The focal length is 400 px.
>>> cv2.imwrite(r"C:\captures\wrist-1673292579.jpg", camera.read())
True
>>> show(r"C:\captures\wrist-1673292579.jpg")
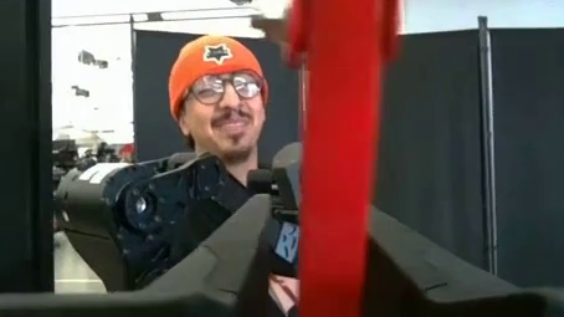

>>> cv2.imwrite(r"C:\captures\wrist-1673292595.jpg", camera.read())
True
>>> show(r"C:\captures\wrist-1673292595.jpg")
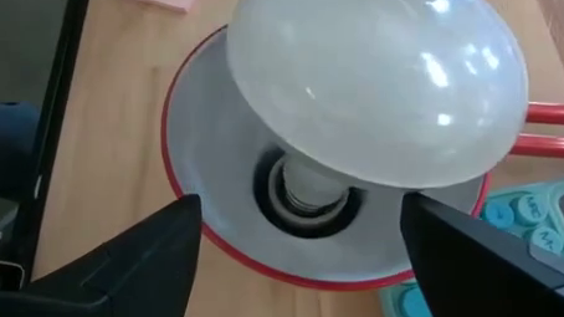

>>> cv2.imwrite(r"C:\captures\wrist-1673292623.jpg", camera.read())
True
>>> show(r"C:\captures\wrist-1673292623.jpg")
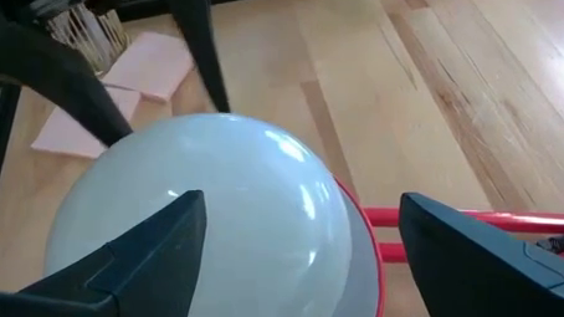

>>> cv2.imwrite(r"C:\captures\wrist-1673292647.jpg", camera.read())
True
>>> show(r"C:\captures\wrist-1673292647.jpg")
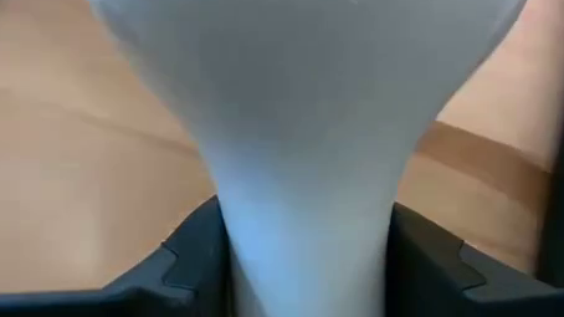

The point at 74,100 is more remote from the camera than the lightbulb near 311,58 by 0.11 m.
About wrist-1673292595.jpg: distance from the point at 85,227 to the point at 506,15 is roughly 0.36 m
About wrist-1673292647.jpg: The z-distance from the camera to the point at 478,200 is 0.18 m.
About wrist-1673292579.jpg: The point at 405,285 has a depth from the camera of 0.07 m.
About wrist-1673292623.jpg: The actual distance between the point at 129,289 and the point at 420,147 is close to 0.30 m.
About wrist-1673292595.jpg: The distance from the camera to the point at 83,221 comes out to 0.28 m.
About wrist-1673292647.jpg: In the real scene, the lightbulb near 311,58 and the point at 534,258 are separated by 0.17 m, point to point.
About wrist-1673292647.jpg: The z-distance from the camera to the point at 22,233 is 0.16 m.
